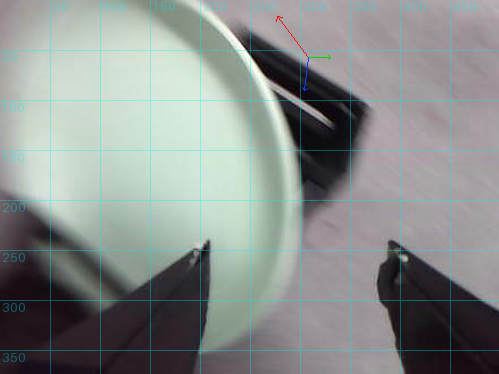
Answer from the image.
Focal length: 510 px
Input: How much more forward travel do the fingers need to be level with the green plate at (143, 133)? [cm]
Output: 16.8 centimetres
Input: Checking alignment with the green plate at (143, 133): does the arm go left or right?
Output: Left
